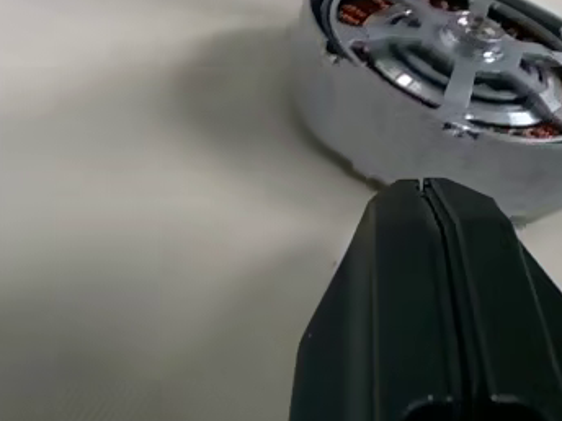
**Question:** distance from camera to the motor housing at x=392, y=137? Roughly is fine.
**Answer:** About 142 millimetres.

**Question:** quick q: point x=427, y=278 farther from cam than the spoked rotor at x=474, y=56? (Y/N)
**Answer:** N.

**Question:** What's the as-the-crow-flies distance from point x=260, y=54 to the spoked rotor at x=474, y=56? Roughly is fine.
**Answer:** About 62 millimetres.

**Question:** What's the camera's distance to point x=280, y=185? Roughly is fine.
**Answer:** About 148 millimetres.

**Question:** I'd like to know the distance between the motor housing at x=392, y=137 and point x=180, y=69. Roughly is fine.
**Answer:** About 62 millimetres.

